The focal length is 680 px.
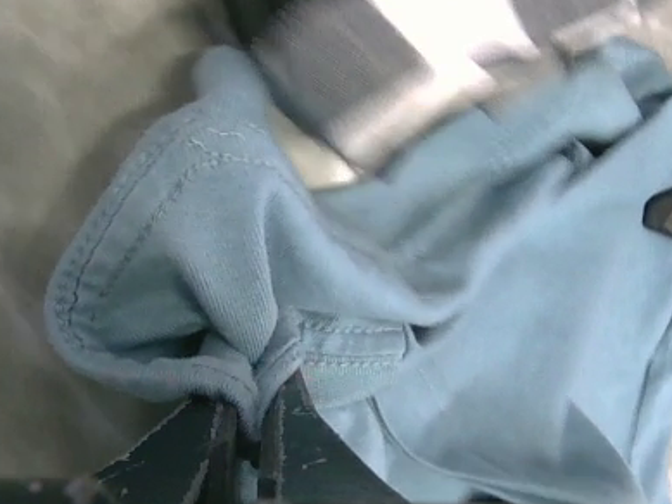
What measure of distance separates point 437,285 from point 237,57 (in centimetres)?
8.1

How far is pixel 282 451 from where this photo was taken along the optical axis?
0.292 ft

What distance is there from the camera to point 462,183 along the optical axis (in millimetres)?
203

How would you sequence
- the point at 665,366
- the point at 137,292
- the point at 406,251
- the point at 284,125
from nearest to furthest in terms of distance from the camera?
the point at 137,292 < the point at 284,125 < the point at 406,251 < the point at 665,366

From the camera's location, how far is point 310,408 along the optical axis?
0.108 m

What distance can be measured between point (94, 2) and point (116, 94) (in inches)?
0.68

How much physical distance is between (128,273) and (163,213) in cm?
1.3

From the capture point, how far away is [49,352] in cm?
12.8

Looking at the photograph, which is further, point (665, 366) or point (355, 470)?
point (665, 366)

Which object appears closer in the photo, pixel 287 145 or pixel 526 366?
pixel 287 145

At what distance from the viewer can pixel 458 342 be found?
0.669ft

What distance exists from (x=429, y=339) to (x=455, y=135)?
0.058 metres

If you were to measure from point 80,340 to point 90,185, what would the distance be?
3.1 centimetres

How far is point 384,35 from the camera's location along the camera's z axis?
127mm

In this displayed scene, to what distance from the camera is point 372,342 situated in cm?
16.7

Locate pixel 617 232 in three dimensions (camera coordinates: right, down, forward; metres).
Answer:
(0.105, -0.007, 0.260)

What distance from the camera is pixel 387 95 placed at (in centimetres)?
12.9

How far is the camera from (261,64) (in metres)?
0.131

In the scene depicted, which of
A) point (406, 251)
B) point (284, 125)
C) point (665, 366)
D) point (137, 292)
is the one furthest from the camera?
point (665, 366)

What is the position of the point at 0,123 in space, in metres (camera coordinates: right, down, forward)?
(-0.061, -0.023, 0.119)

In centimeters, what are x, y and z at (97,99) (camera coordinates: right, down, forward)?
(-4.7, -3.0, 13.2)

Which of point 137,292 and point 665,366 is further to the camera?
point 665,366

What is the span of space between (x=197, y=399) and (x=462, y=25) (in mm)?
90
